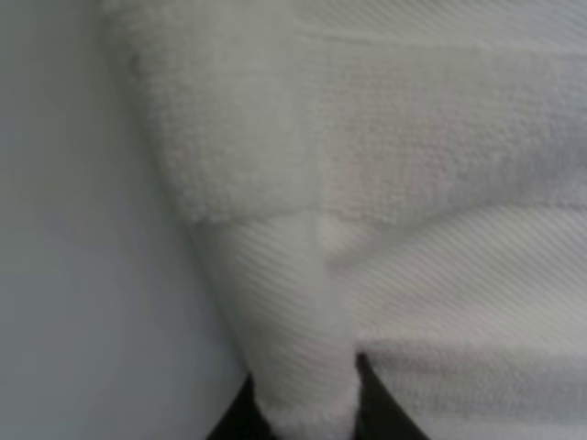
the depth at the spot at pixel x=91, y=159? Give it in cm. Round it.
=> 10 cm.
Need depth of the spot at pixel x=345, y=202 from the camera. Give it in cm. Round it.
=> 10 cm.
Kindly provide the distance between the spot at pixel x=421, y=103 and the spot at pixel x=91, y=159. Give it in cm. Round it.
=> 6 cm.
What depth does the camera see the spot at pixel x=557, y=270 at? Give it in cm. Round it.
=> 10 cm.
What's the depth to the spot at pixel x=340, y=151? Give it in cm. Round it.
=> 10 cm.
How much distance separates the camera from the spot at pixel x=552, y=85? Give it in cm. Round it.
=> 9 cm.
